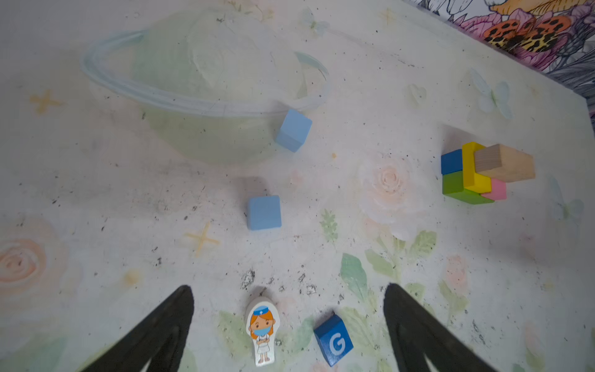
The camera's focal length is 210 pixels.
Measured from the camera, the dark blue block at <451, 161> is 30.8 cm away.
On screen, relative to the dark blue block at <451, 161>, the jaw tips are lower.
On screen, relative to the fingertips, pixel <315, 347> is lower.
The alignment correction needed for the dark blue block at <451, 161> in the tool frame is 24.2 cm right and 2.9 cm down.
